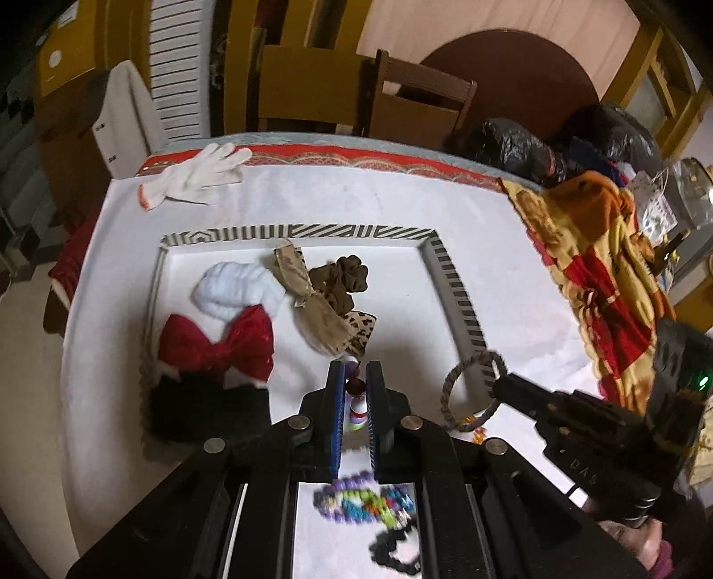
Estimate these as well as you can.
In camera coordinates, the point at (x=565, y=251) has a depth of 0.45 meters.
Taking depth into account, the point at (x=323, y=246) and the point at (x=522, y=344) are 0.30 meters apart.
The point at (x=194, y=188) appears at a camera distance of 0.32 meters.
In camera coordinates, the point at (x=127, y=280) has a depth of 0.23 meters.
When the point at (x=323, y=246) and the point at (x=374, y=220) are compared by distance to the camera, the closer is the point at (x=323, y=246).
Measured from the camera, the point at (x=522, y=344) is 0.33 meters away.
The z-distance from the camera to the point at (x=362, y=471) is 0.21 meters.
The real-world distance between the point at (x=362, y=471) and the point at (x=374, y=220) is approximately 0.31 meters.
